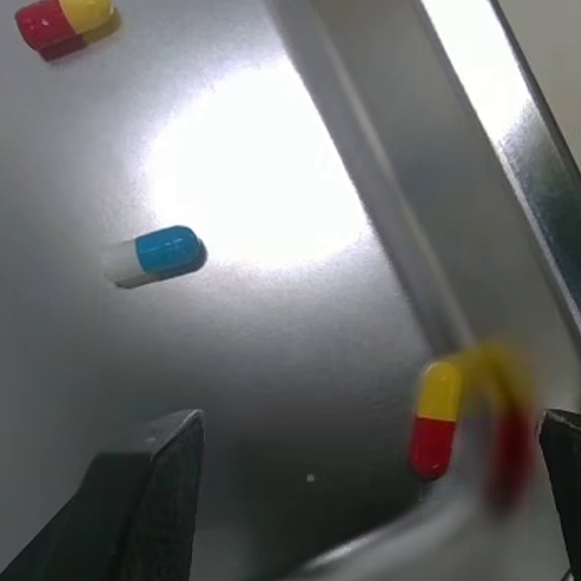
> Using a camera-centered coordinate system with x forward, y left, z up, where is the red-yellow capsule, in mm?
(122, -22, -10)
